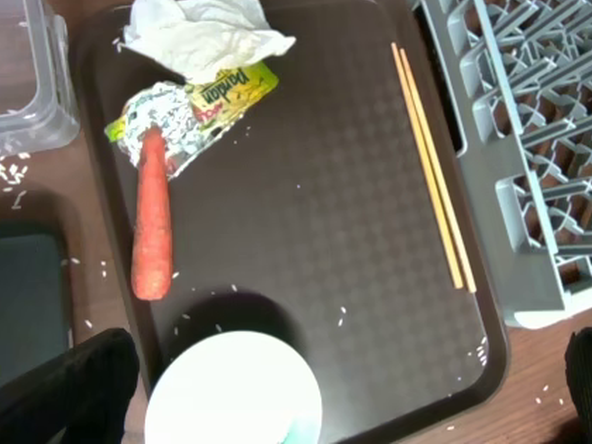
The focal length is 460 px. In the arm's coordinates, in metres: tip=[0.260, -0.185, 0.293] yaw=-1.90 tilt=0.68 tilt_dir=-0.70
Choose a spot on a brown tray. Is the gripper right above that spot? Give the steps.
Brown tray: at (305, 220)
Going straight down, the gripper lands at: (252, 291)
Gap right in the image ≈ 0.042 m
Gap up in the image ≈ 0.059 m
Image right, in the arm's axes = (cos(yaw), sin(yaw)) = (cos(-1.90), sin(-1.90)) = (-0.323, -0.946)
Image up, in the arm's axes = (-sin(yaw), cos(yaw)) = (0.946, -0.323)
Move = gap right × image right + gap up × image up = 0.042 × (-0.323, -0.946) + 0.059 × (0.946, -0.323) = (0.042, -0.059) m
New position = tip + move = (0.260, -0.185) + (0.042, -0.059) = (0.302, -0.244) m
Length of the move = √(0.042² + (-0.059)²) = 0.072 m
Lined up (within 0.02 m)? 0.072 ≥ 0.02, so no
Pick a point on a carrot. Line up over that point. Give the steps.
Carrot: at (151, 248)
Going straight down, the gripper lands at: (252, 291)
Gap right in the image ≈ -0.076 m
Gap up in the image ≈ 0.032 m
Image right, in the arm's axes = (cos(yaw), sin(yaw)) = (cos(-1.90), sin(-1.90)) = (-0.323, -0.946)
Image up, in the arm's axes = (-sin(yaw), cos(yaw)) = (0.946, -0.323)
Move = gap right × image right + gap up × image up = -0.076 × (-0.323, -0.946) + 0.032 × (0.946, -0.323) = (0.055, 0.062) m
New position = tip + move = (0.260, -0.185) + (0.055, 0.062) = (0.315, -0.123) m
Length of the move = √(0.055² + 0.062²) = 0.083 m
Lined up to begin with (within 0.02 m)? 0.083 ≥ 0.02, so no
